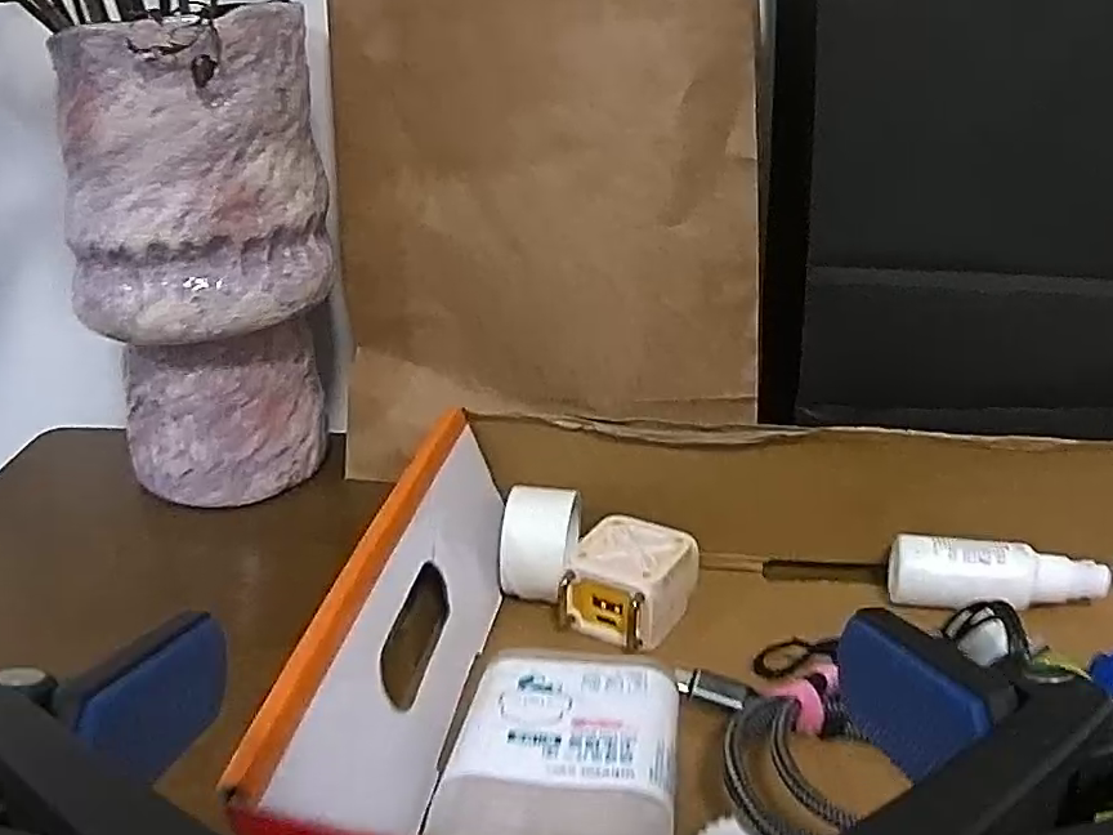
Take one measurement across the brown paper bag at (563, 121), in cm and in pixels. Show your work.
Real size ≈ 20.5 cm
Edge pixels: (335, 131), (754, 113)
Size in pixels = √((754 − 335)² + (131 − 113)²) = 419 px
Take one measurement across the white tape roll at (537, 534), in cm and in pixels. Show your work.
Real size ≈ 4.5 cm
Edge pixels: (531, 601), (545, 488)
Size in pixels = √((545 − 531)² + (601 − 488)²) = 114 px
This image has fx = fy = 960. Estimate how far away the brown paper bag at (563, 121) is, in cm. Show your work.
Depth = focal length × real size ÷ size in pixels = 960 × 20.5 ÷ 419 = 47.0 cm
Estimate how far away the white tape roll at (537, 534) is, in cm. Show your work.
Depth = focal length × real size ÷ size in pixels = 960 × 4.5 ÷ 114 = 37.9 cm
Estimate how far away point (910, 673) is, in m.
0.114
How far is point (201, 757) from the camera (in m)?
0.306
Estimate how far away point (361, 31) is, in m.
0.445
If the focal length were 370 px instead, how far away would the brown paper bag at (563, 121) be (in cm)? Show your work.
Depth = focal length × real size ÷ size in pixels = 370 × 20.5 ÷ 419 = 18.1 cm
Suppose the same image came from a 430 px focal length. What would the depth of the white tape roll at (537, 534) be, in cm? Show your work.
Depth = focal length × real size ÷ size in pixels = 430 × 4.5 ÷ 114 = 17.0 cm
